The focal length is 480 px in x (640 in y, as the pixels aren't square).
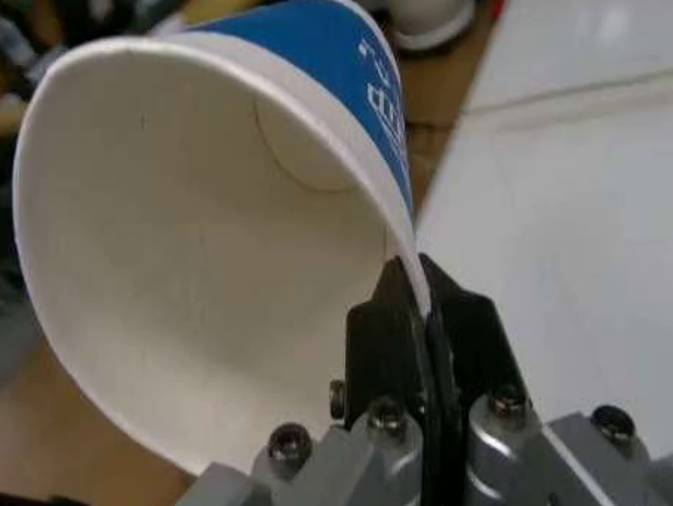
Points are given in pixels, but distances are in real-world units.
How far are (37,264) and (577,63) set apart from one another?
0.48 metres

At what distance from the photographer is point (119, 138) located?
0.496ft

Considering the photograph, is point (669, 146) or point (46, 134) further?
point (669, 146)

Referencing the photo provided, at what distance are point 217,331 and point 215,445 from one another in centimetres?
3.2

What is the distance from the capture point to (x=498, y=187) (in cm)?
41.1

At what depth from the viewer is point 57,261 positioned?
156mm

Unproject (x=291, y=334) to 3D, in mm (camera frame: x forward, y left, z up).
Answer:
(185, 17, -23)

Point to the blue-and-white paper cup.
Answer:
[187, 220]

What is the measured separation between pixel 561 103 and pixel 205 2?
116.9cm

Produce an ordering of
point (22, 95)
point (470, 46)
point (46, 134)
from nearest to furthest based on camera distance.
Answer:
1. point (46, 134)
2. point (22, 95)
3. point (470, 46)

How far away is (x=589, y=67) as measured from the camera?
45.9cm

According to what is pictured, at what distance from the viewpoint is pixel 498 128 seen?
460 mm

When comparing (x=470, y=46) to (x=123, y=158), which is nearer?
(x=123, y=158)

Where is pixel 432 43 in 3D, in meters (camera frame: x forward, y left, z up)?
(2.211, -0.446, 0.724)

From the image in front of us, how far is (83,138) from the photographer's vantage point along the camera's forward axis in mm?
143

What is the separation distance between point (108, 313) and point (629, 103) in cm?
42.8

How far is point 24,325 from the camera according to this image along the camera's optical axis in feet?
7.38

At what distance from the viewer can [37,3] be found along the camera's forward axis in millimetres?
1618
